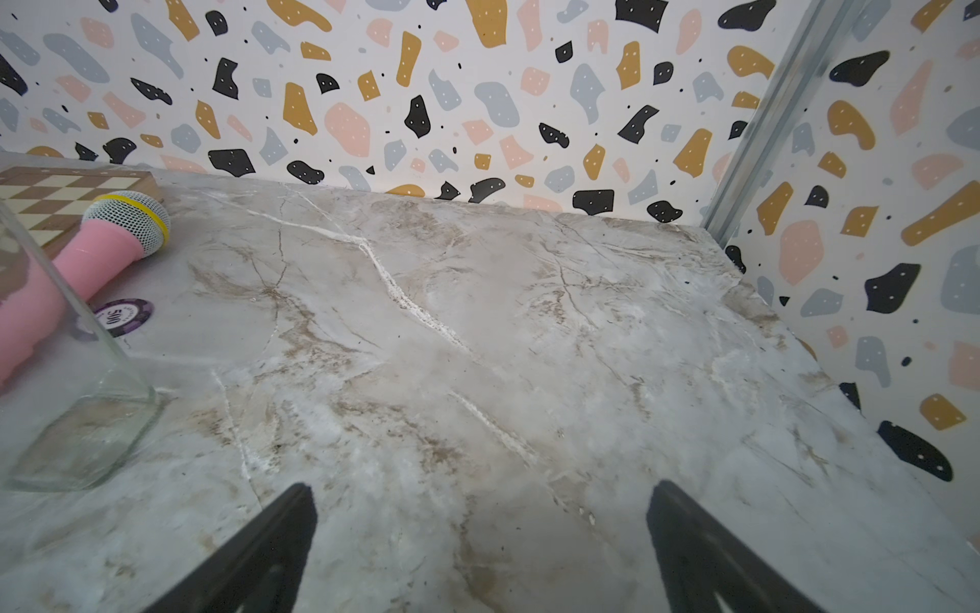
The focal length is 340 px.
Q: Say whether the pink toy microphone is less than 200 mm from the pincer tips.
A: No.
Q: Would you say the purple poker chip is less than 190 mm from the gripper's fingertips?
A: No.
